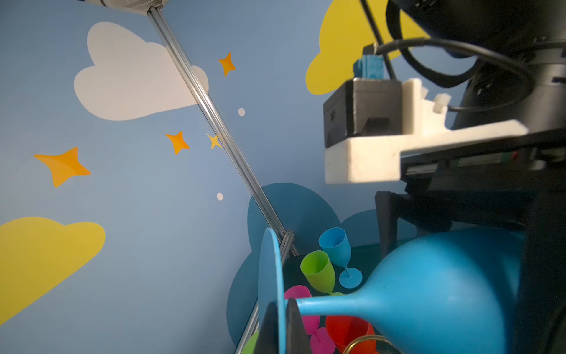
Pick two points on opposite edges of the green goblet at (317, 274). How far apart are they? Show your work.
True span: about 7.5 cm
Opposite edges: (307, 279), (333, 268)
Span in the image = sqrt((333 - 307)^2 + (279 - 268)^2) = 28 px
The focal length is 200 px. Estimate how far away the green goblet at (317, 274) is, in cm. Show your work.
Distance from the camera = focal length * true span / span in the image = 200 * 7.5 / 28 = 53.6 cm
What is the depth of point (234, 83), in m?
0.634
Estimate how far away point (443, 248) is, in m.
0.105
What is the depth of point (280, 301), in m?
0.081
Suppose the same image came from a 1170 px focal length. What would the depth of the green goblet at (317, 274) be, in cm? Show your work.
Distance from the camera = focal length * true span / span in the image = 1170 * 7.5 / 28 = 313.4 cm
